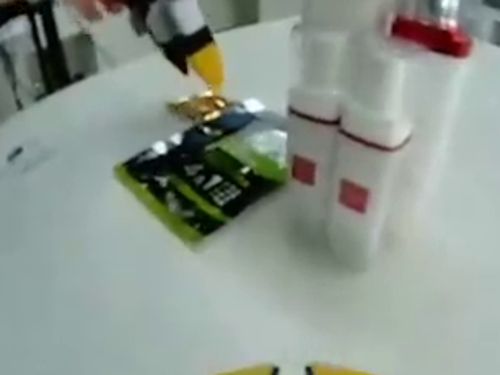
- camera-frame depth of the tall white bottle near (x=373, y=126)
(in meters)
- It's about 0.132 meters away.
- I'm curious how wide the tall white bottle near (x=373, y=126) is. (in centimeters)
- Approximately 2.8 centimeters.
